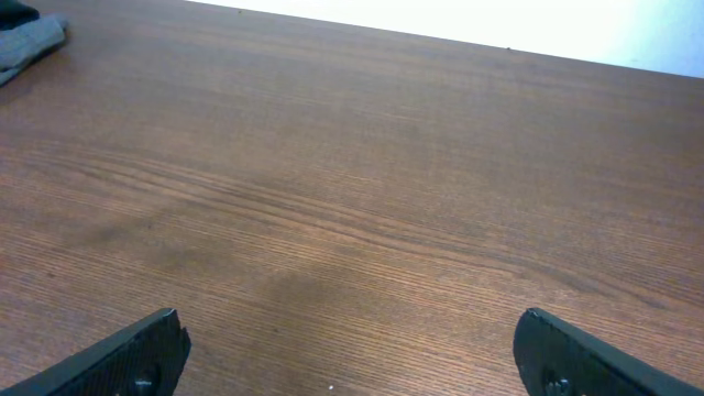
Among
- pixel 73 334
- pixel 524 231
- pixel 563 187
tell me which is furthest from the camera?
pixel 563 187

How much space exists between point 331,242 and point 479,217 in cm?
12.8

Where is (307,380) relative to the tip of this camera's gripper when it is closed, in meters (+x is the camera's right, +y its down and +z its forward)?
(-0.024, 0.072, 0.113)

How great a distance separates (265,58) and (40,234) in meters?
0.326

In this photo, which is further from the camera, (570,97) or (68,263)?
(570,97)

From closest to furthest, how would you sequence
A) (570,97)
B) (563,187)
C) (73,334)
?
1. (73,334)
2. (563,187)
3. (570,97)

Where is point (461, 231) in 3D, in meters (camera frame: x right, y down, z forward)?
(0.092, 0.028, 0.291)

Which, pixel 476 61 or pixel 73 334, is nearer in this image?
pixel 73 334

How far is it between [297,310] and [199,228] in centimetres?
10.6

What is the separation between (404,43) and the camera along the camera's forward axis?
0.540 meters

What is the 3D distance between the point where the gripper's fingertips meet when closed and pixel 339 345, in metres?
0.140

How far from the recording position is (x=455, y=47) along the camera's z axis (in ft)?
1.775

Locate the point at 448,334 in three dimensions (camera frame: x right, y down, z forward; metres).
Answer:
(0.065, 0.090, 0.231)

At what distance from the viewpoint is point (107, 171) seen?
12.43 inches

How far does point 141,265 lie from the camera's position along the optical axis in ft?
0.828

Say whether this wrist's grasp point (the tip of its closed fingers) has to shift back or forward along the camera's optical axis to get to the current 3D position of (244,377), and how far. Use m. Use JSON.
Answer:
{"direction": "forward", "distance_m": 0.112}

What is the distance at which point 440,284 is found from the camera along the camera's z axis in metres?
0.257

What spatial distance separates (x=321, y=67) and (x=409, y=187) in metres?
0.238

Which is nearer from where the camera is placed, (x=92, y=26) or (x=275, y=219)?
(x=275, y=219)

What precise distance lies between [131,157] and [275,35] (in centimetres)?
30.3

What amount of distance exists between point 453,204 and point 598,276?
4.74 inches

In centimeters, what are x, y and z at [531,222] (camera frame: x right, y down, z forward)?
(15.6, 2.2, 30.3)

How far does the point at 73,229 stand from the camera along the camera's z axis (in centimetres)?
27.1

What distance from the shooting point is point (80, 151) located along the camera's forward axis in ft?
1.085

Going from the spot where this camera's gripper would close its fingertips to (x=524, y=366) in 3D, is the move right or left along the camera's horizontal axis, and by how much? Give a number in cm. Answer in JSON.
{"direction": "right", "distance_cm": 4.5}

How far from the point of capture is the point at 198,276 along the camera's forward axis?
0.250 m

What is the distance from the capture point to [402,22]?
55.6 centimetres
